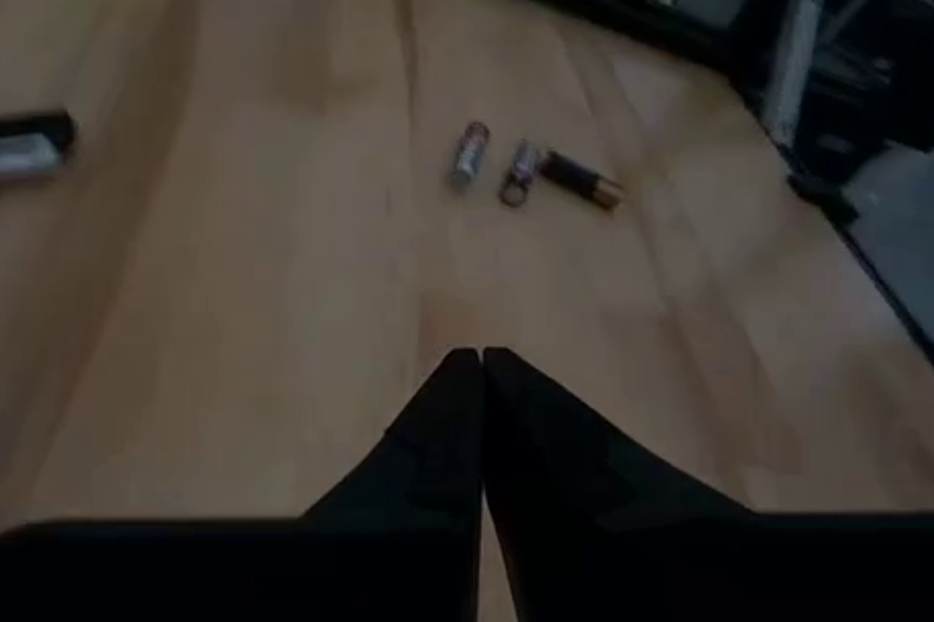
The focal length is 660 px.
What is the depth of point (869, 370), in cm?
36.6
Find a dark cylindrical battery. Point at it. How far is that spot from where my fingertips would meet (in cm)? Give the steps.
Where the fingertips would meet: pixel (483, 375), depth ≈ 11.0 cm
Dark cylindrical battery: pixel (565, 172), depth ≈ 37.0 cm
Ahead = object depth - fingertip depth = 37.0 - 11.0 = 26.0 cm
Right of the fingertips ≈ 7.0 cm
Down from the fingertips ≈ -6.8 cm
Straight-line distance = √(ahead² + right² + down²) = √(26.0² + 7.0² + (-6.8)²) = 27.8 cm
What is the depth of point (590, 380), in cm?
27.7
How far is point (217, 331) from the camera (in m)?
0.23
